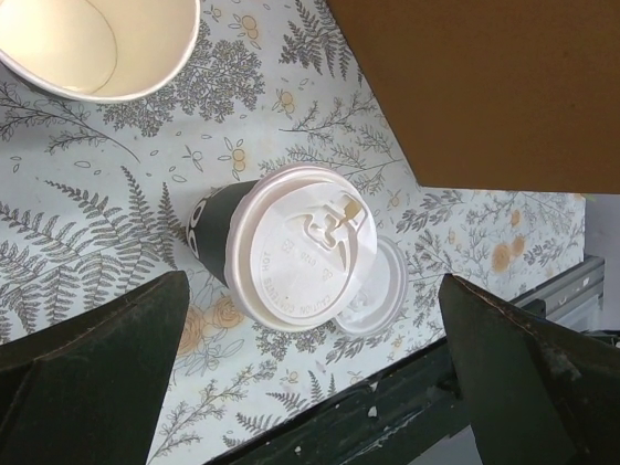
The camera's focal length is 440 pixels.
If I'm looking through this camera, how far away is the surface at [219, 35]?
0.303 metres.

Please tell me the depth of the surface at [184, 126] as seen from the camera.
0.297 metres.

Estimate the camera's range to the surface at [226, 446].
0.346 metres.

